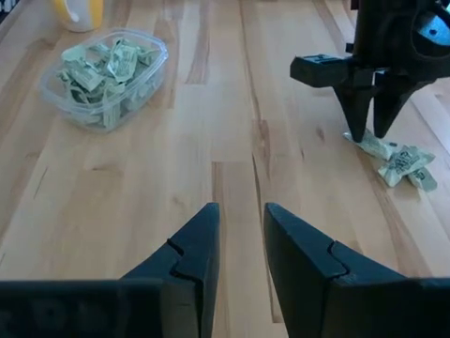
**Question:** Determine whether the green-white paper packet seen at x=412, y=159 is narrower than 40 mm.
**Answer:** yep

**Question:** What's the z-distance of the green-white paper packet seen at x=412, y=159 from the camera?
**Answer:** 316 mm

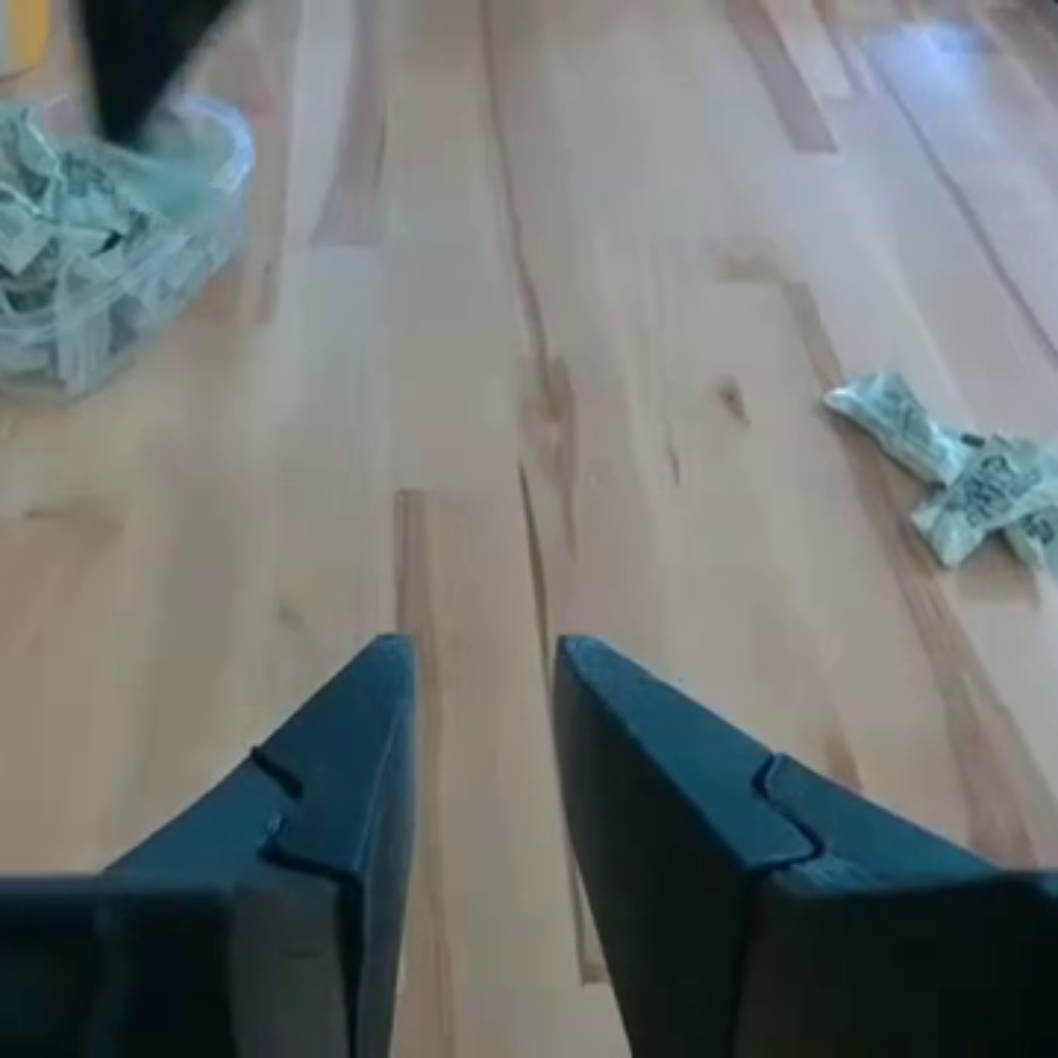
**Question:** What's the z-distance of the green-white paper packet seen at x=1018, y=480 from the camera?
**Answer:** 319 mm

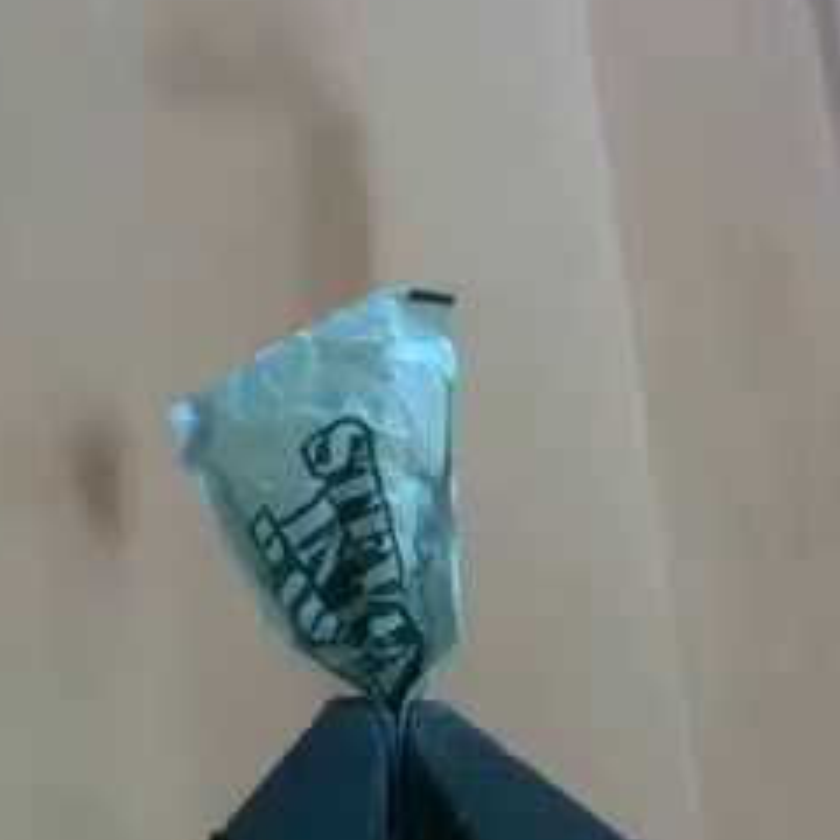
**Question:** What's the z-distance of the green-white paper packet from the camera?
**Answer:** 106 mm

